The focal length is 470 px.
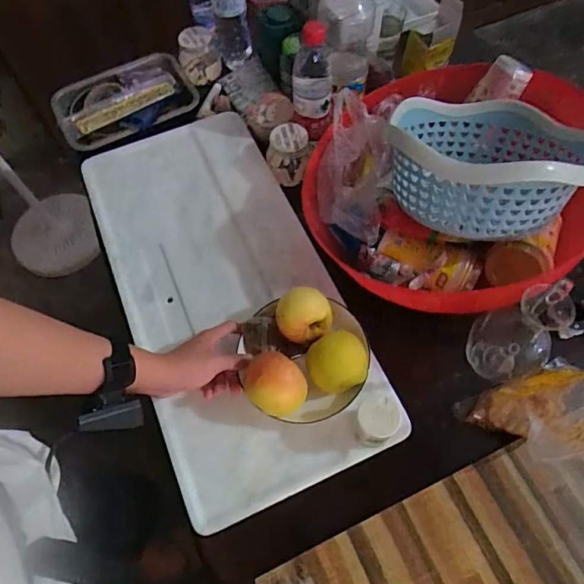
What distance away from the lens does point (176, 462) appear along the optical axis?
1.916 ft

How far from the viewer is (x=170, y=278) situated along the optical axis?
71.2 cm

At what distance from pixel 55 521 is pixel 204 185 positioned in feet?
1.757

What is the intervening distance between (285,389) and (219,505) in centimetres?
16.3

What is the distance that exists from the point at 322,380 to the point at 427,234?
0.806 ft

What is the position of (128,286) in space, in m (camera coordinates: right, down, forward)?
(-0.249, -0.009, 0.707)

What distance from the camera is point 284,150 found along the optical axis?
0.745m

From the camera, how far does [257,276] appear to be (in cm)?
70.8

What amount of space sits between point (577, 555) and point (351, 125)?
621 mm

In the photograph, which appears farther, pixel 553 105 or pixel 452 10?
pixel 452 10

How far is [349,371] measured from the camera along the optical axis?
0.553 m

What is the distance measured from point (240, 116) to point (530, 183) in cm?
55.1

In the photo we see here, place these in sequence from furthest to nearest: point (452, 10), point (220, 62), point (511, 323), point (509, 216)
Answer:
point (220, 62)
point (452, 10)
point (511, 323)
point (509, 216)

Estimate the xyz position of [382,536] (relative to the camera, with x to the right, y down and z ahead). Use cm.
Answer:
(10.7, 28.8, 54.8)

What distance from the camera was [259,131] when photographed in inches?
32.07

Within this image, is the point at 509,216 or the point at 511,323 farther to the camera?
the point at 511,323

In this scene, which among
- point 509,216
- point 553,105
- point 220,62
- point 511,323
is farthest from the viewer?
point 220,62

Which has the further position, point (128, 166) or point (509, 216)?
point (128, 166)

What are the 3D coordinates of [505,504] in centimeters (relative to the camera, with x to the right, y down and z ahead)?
(25.9, 25.7, 56.5)

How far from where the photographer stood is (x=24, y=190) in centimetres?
152.6

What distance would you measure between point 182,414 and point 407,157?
0.430m

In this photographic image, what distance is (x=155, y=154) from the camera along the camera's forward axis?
2.698ft

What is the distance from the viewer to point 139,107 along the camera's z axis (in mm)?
864
